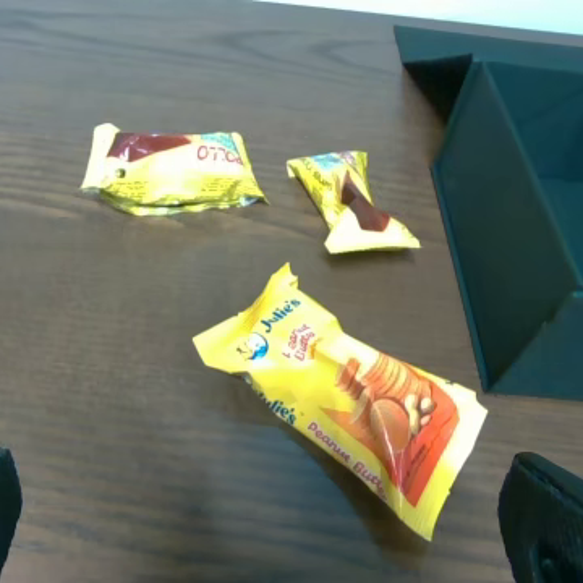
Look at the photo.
The z-distance from the camera to the yellow Apollo cake packet seen at 157,172 is 299 mm.
The estimated width of the yellow Apollo cake packet seen at 157,172 is 46 mm.
